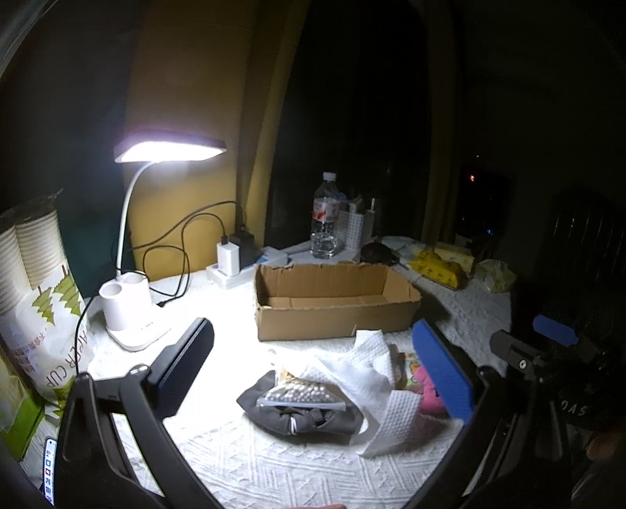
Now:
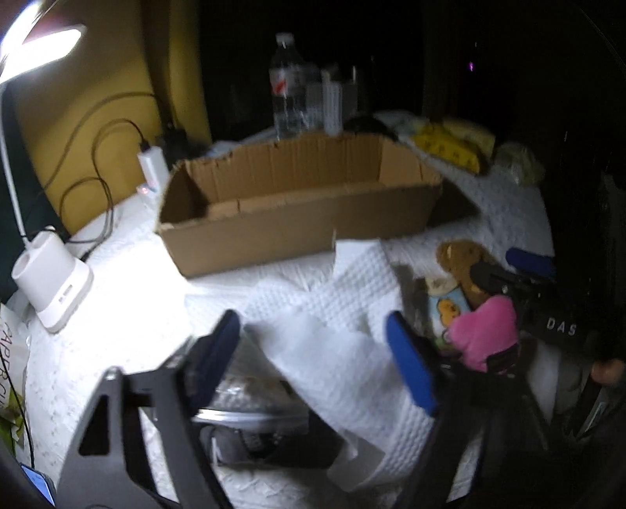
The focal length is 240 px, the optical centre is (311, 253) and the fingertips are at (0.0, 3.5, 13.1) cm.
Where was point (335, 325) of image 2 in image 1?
[357, 366]
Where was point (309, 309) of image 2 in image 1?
[344, 359]
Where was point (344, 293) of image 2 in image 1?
[362, 353]
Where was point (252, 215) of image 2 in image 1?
[308, 311]
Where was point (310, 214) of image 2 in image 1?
[341, 315]
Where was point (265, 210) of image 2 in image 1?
[316, 309]
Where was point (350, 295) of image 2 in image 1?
[365, 354]
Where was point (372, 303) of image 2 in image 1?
[375, 359]
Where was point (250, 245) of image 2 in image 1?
[305, 327]
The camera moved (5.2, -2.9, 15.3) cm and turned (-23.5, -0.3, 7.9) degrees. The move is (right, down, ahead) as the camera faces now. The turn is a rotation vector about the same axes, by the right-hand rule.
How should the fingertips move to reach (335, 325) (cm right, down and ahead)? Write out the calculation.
In image 1: (357, 366)
Lens distortion: too large to triangulate
Depth ≈ 13.3 cm
Right of the camera ≈ 1.3 cm
Down from the camera ≈ 4.2 cm
From the fingertips = (right, down, depth) − fingertips = (1.3, 4.2, 13.3) − (0.0, 3.5, 13.1) = (1.3, 0.7, 0.2) cm
Would closing now pinch that exact spot? yes
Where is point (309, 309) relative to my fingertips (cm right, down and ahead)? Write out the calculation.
In image 1: (344, 359)
Lens distortion: too large to triangulate
Depth ≈ 14.1 cm
Right of the camera = (x − centre x) × depth / focal length = (309 − 311) × 14.1 / 240 = -0.1 cm
Down from the camera = (y − centre y) × depth / focal length = (309 − 253) × 14.1 / 240 = 3.3 cm
From the fingertips = (right, down, depth) − fingertips = (-0.1, 3.3, 14.1) − (0.0, 3.5, 13.1) = (-0.1, -0.2, 1.0) cm
Would closing now pinch that exact spot? maybe
